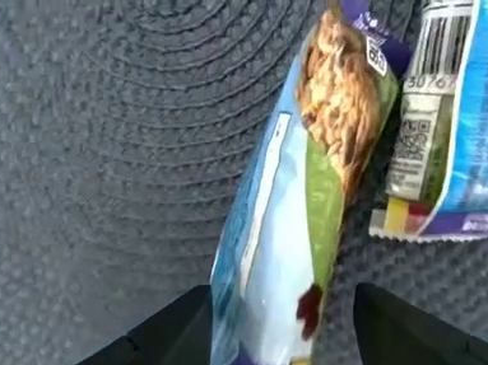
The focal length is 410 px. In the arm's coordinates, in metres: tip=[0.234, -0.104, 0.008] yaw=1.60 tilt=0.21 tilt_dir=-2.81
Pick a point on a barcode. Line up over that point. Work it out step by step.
Barcode: at (441, 46)
Where the gripper would land: (287, 304)
Error right in the image ~ 0.036 m
Error up in the image ~ 0.064 m
Image right, in the arm's axes = (cos(yaw), sin(yaw)) = (cos(1.60), sin(1.60)) = (-0.029, 1.000)
Image up, in the arm's axes = (-sin(yaw), cos(yaw)) = (-1.000, -0.029)
Move = error right * image right + error up * image up = 0.036 * (-0.029, 1.000) + 0.064 * (-1.000, -0.029) = (-0.065, 0.034) m
Goal = tip + move = (0.234, -0.104) + (-0.065, 0.034) = (0.169, -0.070) m
Length of the move = sqrt((-0.065)**2 + 0.034**2) = 0.073 m
Lined up before moving (within 0.02 m)? 0.073 >= 0.02, so no
